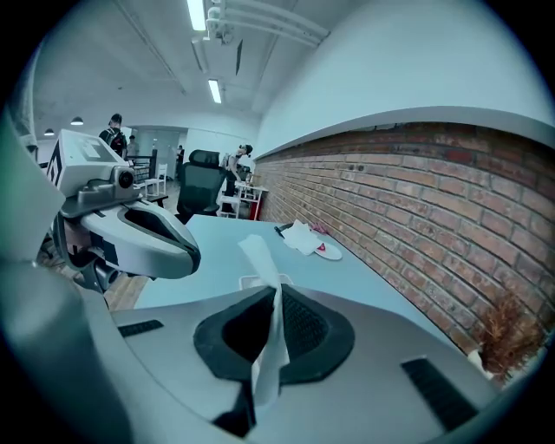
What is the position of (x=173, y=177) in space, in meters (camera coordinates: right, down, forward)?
(-4.182, -1.728, 4.206)

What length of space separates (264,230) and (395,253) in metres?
0.608

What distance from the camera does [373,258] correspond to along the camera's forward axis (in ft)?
1.702

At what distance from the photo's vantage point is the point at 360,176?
63.2 cm

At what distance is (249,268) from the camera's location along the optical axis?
377mm

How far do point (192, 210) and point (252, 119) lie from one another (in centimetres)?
414.0

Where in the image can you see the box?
(244, 280)

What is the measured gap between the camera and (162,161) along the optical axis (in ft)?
12.707

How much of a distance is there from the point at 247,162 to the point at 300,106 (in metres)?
3.335

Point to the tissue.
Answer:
(258,261)

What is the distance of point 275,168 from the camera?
213.0cm

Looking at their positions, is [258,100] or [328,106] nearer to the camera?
[328,106]

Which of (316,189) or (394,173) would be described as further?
(316,189)

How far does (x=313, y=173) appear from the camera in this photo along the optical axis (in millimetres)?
1070

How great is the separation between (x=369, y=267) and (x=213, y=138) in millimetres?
5116

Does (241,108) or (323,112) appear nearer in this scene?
(323,112)

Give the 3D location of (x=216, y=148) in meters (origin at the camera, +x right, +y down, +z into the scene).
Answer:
(-2.119, -2.456, 3.868)

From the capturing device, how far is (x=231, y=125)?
12.004 feet

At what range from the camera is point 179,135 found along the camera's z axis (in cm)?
367.3
